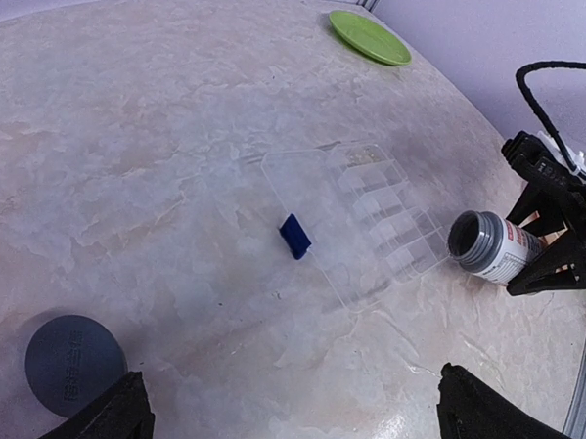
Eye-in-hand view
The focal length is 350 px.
Prompt: What's the z-distance of pixel [539, 40] from the camera? Round it.
Response: about 19 in

Prompt: how about pixel [473, 314], is it farther than 4.6 in from the camera
Yes or no?
Response: yes

Prompt: How far into the scene is pixel [30, 39], counting from the camera? Round it.
Response: about 10 in

Prompt: the depth at pixel [355, 431]? Round it.
Response: about 7 in

Prompt: How far are pixel [30, 39] and pixel [512, 341] from each other? Round it.
Response: about 22 in

